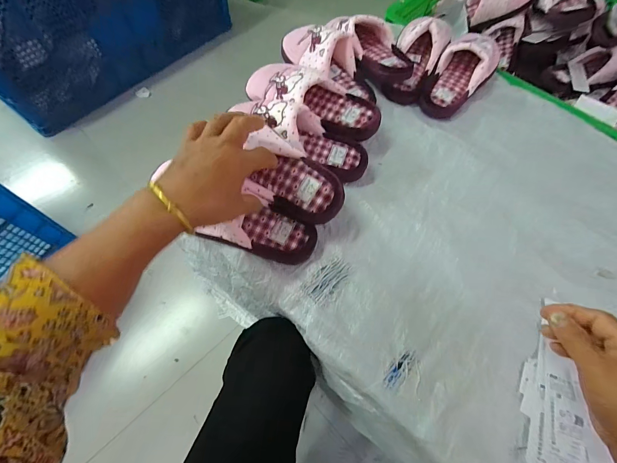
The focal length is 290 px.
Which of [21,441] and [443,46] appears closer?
[21,441]

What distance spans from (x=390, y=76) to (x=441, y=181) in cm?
21.1

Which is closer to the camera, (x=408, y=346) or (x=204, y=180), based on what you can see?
(x=204, y=180)

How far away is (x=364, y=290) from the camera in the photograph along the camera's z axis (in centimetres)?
40.7

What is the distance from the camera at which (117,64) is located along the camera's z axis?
1.157m

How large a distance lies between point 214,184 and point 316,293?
0.659 feet

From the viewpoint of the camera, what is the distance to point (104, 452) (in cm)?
70.0

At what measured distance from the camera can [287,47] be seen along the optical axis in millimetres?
567

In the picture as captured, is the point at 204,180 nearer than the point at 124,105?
Yes

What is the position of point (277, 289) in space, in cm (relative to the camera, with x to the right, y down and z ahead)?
(-4.2, 7.8, 39.5)

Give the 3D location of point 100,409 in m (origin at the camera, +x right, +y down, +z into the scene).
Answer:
(-0.519, 0.444, 0.736)

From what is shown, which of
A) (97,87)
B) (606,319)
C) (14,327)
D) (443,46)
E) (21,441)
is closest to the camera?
(21,441)

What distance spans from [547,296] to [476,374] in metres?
0.167

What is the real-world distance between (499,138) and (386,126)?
0.694 ft

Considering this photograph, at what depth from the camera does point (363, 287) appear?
1.343 ft

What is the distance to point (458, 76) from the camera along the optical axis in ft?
1.872

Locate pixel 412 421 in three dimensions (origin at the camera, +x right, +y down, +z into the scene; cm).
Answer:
(12.1, 22.1, 34.3)

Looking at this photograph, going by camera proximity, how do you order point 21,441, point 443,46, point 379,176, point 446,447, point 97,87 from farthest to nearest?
point 97,87, point 443,46, point 379,176, point 446,447, point 21,441

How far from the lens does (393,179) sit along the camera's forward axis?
49.5 cm

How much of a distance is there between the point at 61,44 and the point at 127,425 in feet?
3.962

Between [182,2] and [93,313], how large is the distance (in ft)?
4.672

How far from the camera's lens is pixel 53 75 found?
40.21 inches

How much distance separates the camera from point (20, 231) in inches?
26.97
